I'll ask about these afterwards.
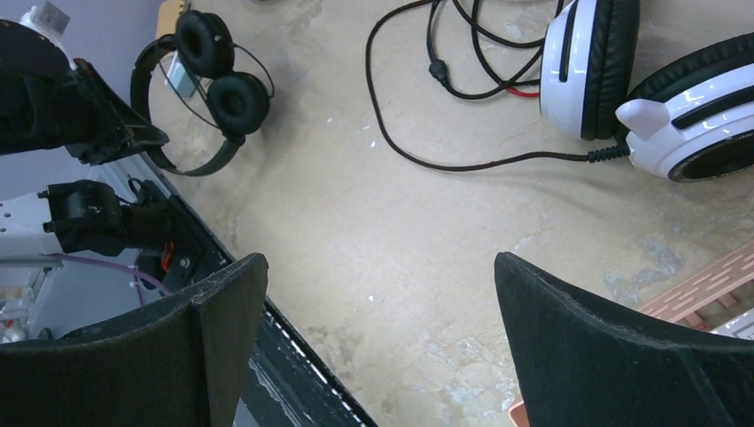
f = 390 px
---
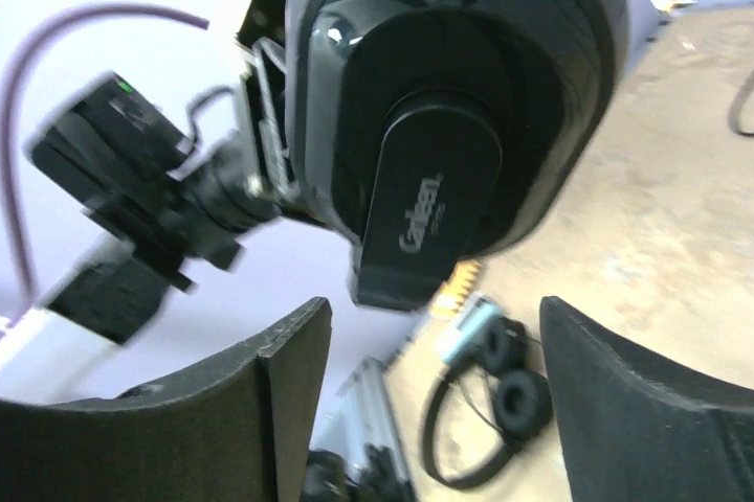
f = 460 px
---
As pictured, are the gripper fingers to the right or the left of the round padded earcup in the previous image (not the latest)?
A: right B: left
B: left
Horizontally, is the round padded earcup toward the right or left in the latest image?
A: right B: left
A: right
